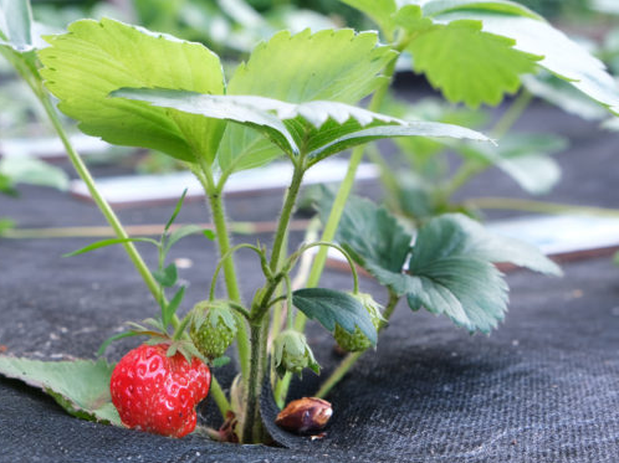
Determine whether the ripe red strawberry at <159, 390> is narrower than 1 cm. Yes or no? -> No
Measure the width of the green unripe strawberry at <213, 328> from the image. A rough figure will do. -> About 2 cm
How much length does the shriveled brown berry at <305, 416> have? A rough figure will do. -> About 2 cm
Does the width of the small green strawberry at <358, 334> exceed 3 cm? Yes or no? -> No
